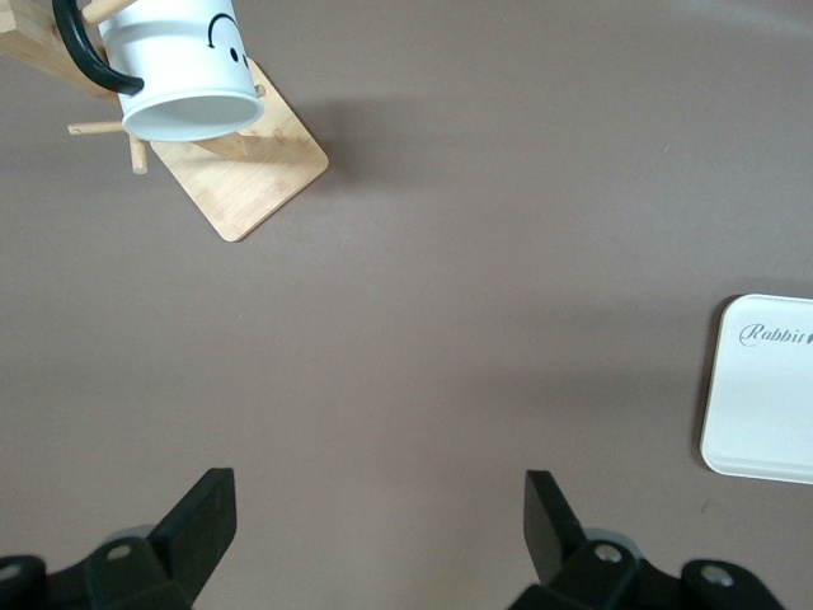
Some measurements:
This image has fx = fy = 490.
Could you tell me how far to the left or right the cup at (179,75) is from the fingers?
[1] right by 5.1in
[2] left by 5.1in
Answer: 2
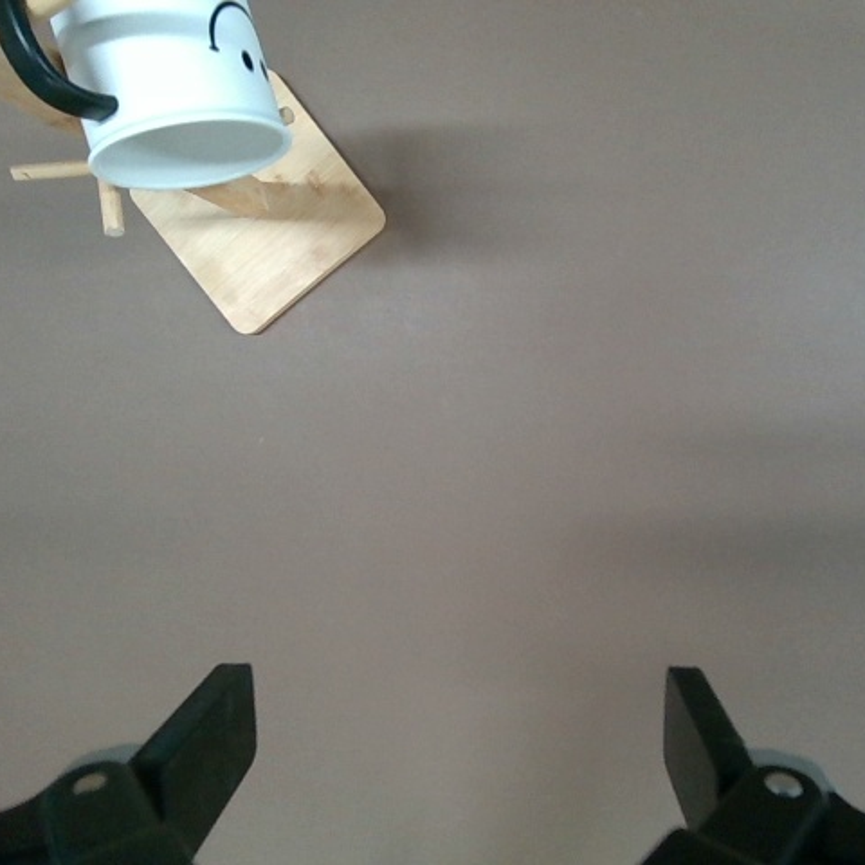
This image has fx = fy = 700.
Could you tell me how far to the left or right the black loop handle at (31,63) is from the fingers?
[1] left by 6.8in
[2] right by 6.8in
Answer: 1
